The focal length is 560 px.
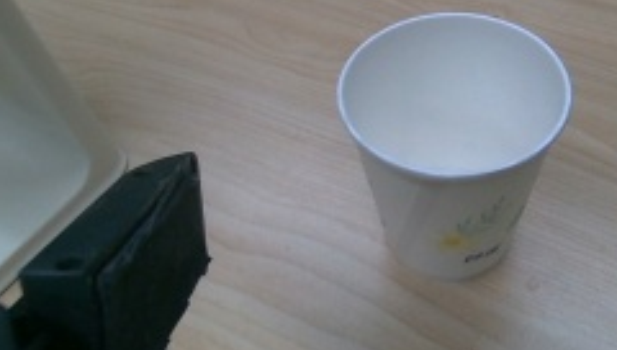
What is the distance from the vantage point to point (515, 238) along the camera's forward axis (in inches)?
8.86

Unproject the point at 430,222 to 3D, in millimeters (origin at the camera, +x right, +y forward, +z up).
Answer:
(40, 181, -15)

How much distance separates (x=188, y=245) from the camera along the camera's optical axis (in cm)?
9.2

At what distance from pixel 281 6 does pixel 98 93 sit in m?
0.119

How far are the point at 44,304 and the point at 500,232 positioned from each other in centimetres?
15.7

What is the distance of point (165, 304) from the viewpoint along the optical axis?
0.083 metres

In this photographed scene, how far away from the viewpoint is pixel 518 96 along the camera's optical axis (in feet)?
0.622

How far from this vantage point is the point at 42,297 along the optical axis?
67 mm

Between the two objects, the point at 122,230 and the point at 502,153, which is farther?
the point at 502,153

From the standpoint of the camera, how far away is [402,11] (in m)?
0.327

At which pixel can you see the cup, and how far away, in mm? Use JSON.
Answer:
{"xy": [453, 142], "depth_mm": 215}

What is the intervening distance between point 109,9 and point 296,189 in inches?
8.19

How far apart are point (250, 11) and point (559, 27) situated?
7.32 inches

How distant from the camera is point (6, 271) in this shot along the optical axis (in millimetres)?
250

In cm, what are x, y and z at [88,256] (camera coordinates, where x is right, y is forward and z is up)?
(-2.5, 6.8, -0.9)

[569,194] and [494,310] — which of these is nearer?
[494,310]

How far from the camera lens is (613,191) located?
229 millimetres

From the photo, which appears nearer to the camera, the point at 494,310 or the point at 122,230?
the point at 122,230
